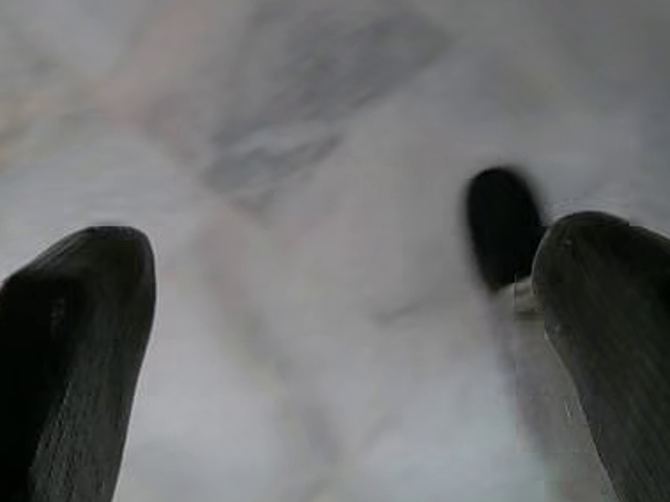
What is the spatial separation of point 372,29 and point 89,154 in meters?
0.315

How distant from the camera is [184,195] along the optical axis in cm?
70.5

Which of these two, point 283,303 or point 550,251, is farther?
point 283,303

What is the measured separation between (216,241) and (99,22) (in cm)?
26.5

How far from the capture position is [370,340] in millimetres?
688

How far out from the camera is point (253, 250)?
696 mm

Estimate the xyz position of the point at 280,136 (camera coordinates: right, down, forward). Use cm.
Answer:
(-5.2, -10.8, 68.0)

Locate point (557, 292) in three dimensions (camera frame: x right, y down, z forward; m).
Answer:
(0.031, 0.006, 0.103)

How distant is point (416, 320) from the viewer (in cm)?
67.9

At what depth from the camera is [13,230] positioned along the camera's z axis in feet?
2.481

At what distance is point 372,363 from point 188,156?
10.50 inches

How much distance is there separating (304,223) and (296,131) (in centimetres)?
8.7

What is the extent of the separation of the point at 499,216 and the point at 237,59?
28.8cm

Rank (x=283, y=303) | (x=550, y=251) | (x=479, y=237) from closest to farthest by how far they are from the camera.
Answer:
(x=550, y=251) → (x=479, y=237) → (x=283, y=303)

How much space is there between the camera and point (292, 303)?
69.5 cm

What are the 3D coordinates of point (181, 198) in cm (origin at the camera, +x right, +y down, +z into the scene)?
(-15.2, -5.1, 70.6)

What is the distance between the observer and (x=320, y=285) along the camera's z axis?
0.689 metres

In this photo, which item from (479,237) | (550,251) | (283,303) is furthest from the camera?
(283,303)

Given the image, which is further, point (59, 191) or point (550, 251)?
point (59, 191)

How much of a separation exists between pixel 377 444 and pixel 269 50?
38.9cm

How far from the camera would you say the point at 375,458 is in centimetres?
70.4

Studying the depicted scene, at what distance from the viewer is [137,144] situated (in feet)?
2.346
